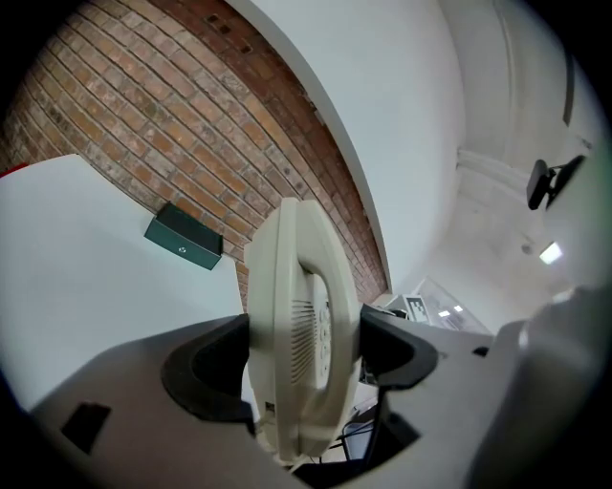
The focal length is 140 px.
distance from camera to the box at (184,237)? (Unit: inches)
13 inches.
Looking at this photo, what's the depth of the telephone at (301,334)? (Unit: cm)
9 centimetres.
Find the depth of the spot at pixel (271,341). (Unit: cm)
8 centimetres.
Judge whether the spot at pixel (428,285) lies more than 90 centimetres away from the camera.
Yes.
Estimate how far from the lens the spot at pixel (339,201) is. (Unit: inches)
27 inches.
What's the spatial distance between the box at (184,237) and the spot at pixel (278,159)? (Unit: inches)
15 inches.
